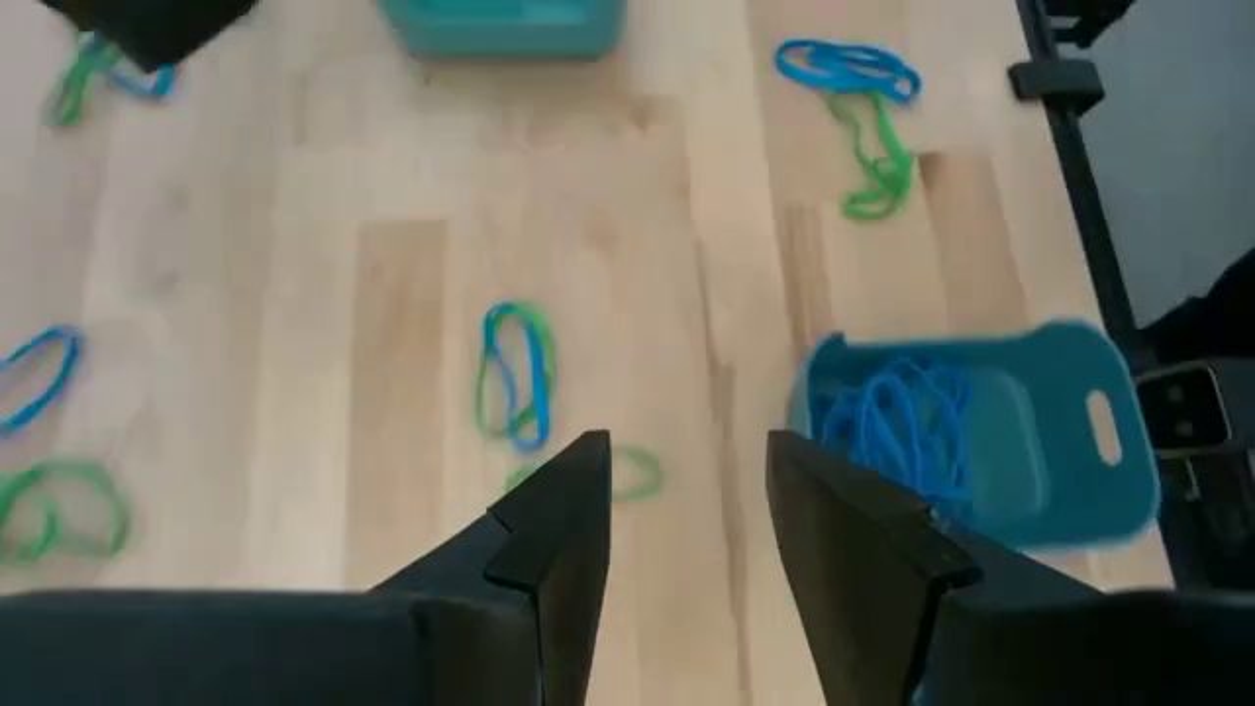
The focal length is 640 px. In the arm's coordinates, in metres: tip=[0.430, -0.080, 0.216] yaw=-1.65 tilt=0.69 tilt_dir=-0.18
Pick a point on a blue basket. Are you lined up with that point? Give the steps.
Blue basket: at (1055, 501)
Where the gripper would land, going straight down: (621, 542)
Error right in the picture: about 0.218 m
Error up in the picture: about 0.017 m
Picture right, in the arm's axes = (cos(yaw), sin(yaw)) = (cos(-1.65), sin(-1.65)) = (-0.079, -0.997)
Picture up, in the arm's axes = (-sin(yaw), cos(yaw)) = (0.997, -0.079)
Move = error right * picture right + error up * picture up = 0.218 * (-0.079, -0.997) + 0.017 * (0.997, -0.079) = (0.000, -0.219) m
Goal = tip + move = (0.430, -0.080) + (0.000, -0.219) = (0.430, -0.299) m
Distance to move = sqrt(0.000^2 + (-0.219)^2) = 0.219 m
Lined up (within 0.02 m)? 0.219 >= 0.02, so no
